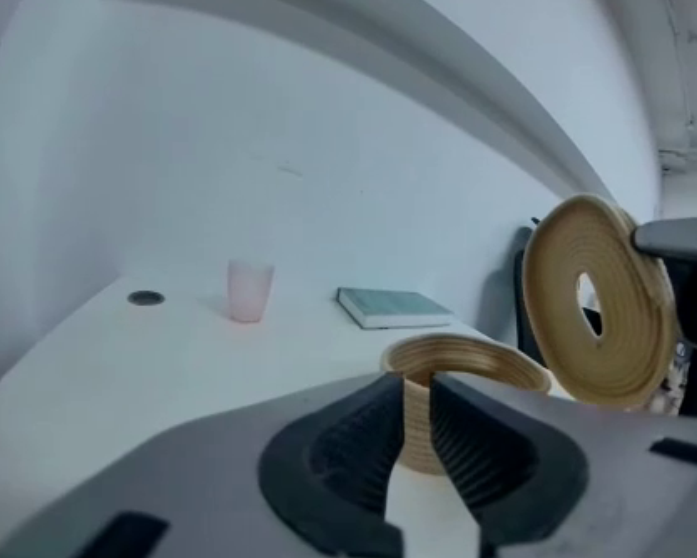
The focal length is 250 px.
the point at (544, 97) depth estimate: 53cm
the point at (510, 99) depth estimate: 58cm
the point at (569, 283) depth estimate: 21cm
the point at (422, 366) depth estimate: 31cm
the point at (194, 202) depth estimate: 49cm
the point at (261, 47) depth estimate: 42cm
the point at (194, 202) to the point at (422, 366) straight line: 52cm
